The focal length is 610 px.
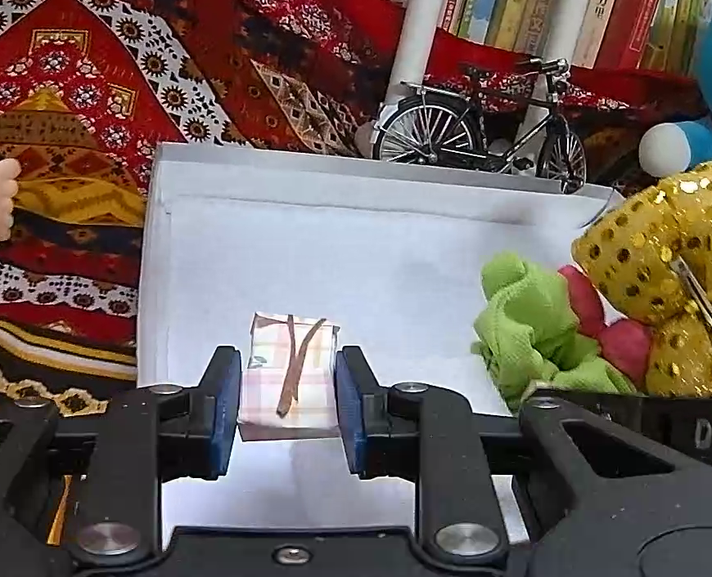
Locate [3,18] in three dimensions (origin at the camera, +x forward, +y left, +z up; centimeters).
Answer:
(26.5, 18.8, 14.2)

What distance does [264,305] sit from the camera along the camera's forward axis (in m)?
0.261

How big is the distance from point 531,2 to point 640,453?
401 millimetres

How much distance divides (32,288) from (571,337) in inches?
8.64

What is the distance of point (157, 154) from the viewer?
281mm

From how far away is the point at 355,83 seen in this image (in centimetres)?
38.0

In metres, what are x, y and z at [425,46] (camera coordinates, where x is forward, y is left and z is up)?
(0.347, -0.045, 0.145)

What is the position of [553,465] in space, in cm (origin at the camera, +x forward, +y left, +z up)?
(8.1, -2.8, -2.5)

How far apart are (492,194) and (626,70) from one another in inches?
6.42

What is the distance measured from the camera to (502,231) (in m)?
0.358

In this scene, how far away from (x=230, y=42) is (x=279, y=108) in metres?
0.059

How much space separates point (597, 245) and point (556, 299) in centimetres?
3.4

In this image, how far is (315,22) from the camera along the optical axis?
340 millimetres

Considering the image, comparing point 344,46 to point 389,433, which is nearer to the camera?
point 389,433

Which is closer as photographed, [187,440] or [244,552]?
[244,552]

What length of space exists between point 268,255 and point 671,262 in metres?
0.179

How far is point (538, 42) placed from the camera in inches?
16.45

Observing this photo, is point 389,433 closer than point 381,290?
Yes

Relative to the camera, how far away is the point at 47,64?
28.3cm

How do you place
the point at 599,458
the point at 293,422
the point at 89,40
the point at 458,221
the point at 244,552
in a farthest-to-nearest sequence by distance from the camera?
the point at 458,221 → the point at 89,40 → the point at 293,422 → the point at 599,458 → the point at 244,552

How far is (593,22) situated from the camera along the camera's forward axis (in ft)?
1.337

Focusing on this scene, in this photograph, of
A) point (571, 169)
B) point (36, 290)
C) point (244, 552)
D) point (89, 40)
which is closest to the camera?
point (244, 552)

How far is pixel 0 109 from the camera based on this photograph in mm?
275
